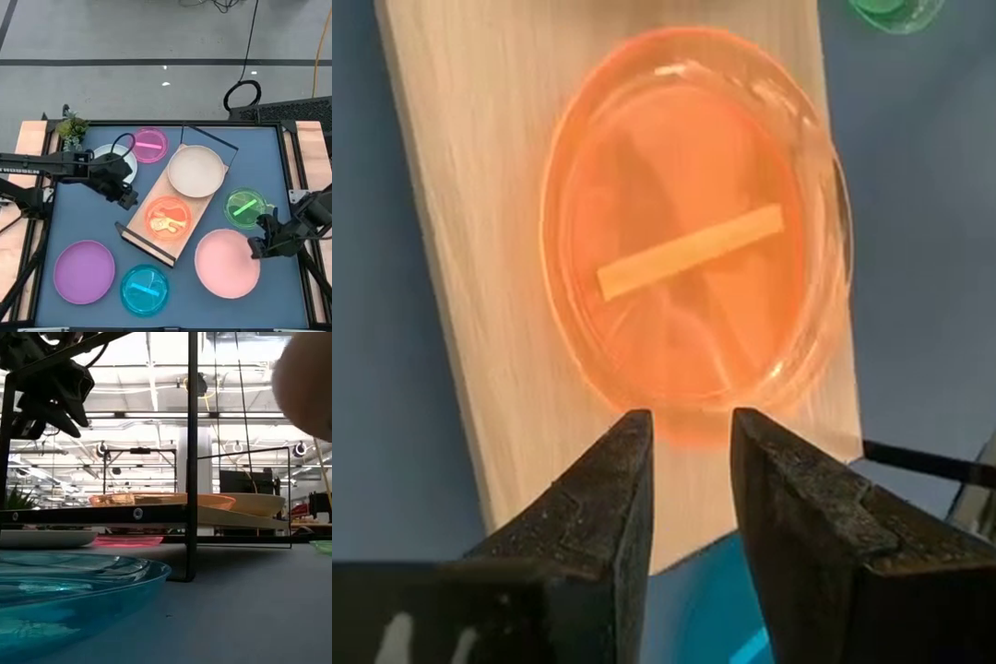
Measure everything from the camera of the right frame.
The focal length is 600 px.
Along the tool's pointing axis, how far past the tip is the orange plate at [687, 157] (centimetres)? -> 14.7 centimetres or so.
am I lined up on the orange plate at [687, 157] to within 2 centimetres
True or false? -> false
